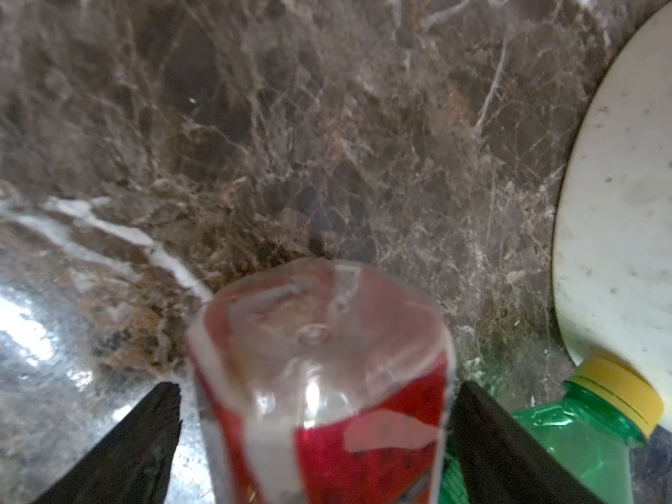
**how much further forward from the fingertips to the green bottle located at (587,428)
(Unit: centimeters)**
2.3

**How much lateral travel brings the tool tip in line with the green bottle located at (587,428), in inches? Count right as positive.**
+4.6

